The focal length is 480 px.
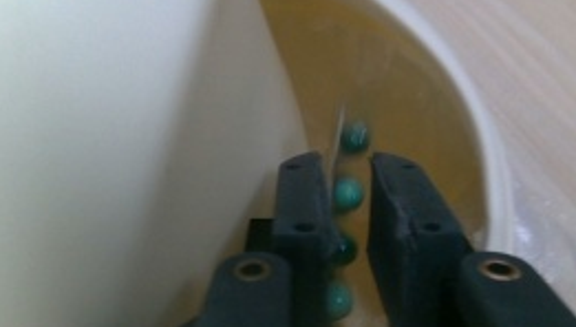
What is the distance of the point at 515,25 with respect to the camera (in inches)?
11.38

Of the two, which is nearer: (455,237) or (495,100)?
(455,237)

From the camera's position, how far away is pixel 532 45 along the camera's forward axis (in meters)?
0.279

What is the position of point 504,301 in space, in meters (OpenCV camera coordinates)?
(0.028, 0.018, 0.062)

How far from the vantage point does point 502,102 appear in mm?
264

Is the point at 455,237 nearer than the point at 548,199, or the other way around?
the point at 455,237

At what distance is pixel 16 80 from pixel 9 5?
14 millimetres

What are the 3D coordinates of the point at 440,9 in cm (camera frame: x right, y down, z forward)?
(10.0, -10.0, 30.9)

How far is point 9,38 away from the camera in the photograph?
3.41 inches

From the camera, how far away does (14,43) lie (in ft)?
0.284

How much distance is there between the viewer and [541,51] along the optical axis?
27.5 centimetres

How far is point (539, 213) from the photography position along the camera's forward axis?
0.229m

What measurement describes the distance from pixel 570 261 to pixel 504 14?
0.160 m

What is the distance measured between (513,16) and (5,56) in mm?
290

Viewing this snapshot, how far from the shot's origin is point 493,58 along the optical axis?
0.281 meters

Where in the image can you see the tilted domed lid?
[47, 120]

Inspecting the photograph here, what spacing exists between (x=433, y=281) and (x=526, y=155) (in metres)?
0.199
